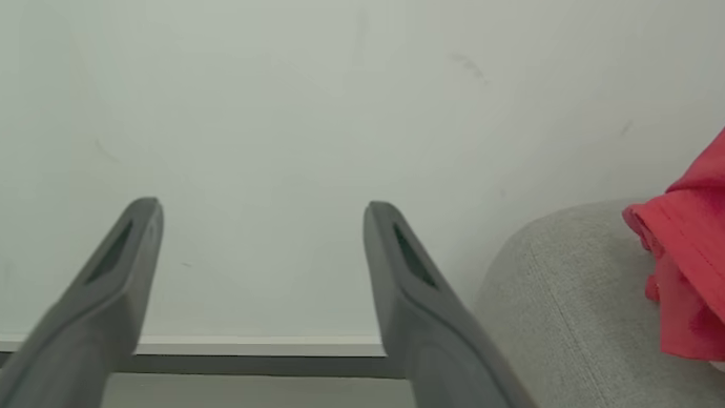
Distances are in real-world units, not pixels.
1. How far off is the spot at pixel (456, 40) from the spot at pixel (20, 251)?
About 643 millimeters
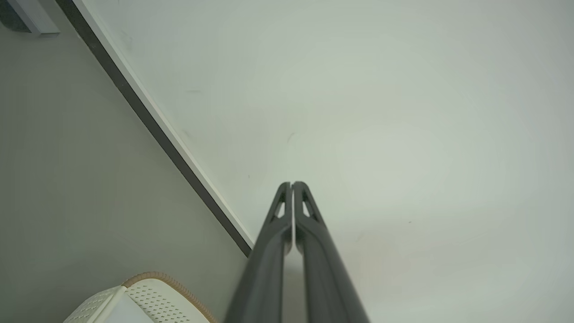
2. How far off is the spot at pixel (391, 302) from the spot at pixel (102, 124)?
About 1172 millimeters
